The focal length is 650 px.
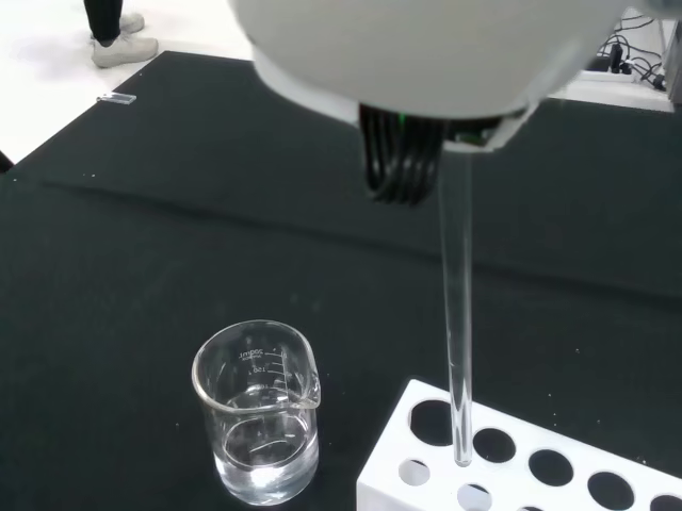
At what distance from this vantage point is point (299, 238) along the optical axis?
603 millimetres

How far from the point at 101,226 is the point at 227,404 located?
0.953 feet

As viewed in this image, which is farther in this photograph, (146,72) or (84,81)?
(84,81)

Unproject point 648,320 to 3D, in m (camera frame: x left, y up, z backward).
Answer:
(-0.240, -0.051, -0.517)

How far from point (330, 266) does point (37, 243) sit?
0.273 m

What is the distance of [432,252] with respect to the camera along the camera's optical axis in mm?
586

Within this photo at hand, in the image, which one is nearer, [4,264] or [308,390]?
[308,390]

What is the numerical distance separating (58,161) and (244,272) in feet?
0.948

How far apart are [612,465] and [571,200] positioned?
1.194 feet

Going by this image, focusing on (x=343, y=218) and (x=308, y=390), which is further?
(x=343, y=218)

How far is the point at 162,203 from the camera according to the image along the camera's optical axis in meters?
0.649

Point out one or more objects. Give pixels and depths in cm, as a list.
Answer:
- white test tube rack [510, 468]: 32.2 cm

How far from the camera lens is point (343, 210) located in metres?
0.636

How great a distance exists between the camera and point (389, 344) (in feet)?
1.651

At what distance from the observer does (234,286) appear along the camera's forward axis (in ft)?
1.820

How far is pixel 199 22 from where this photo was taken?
3.058 m

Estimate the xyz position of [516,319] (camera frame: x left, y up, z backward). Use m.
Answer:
(-0.137, -0.051, -0.520)

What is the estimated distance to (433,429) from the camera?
0.343 meters
